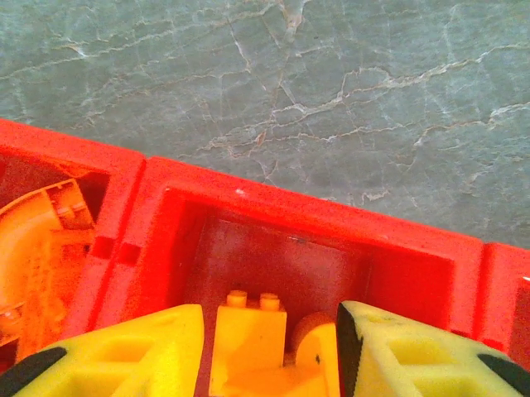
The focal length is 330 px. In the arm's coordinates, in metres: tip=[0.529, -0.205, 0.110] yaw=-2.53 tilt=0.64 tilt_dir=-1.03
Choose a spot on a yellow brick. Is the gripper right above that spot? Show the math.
Yellow brick: pixel (249, 332)
Going straight down, the gripper lands at: (259, 295)
Error right in the picture ≈ -0.005 m
Error up in the picture ≈ -0.015 m
Picture right, in the arm's axes = (cos(yaw), sin(yaw)) = (cos(-2.53), sin(-2.53)) = (-0.819, -0.574)
Picture up, in the arm's axes = (-sin(yaw), cos(yaw)) = (0.574, -0.819)
Move = error right · picture right + error up · picture up = -0.005 · (-0.819, -0.574) + (-0.015) · (0.574, -0.819) = (-0.005, 0.015) m
Goal = tip + move = (0.529, -0.205) + (-0.005, 0.015) = (0.524, -0.190) m
Length of the move = √((-0.005)² + 0.015²) = 0.016 m
Lined up (within 0.02 m)? 0.016 < 0.02, so yes
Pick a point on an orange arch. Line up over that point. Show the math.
Orange arch: pixel (33, 249)
Going straight down, the gripper lands at: (259, 295)
Error right in the picture ≈ -0.103 m
Error up in the picture ≈ 0.022 m
Picture right, in the arm's axes = (cos(yaw), sin(yaw)) = (cos(-2.53), sin(-2.53)) = (-0.819, -0.574)
Picture up, in the arm's axes = (-sin(yaw), cos(yaw)) = (0.574, -0.819)
Move = error right · picture right + error up · picture up = -0.103 · (-0.819, -0.574) + 0.022 · (0.574, -0.819) = (0.097, 0.041) m
Goal = tip + move = (0.529, -0.205) + (0.097, 0.041) = (0.626, -0.164) m
Length of the move = √(0.097² + 0.041²) = 0.105 m
Already lined up (within 0.02 m)? 0.105 ≥ 0.02, so no
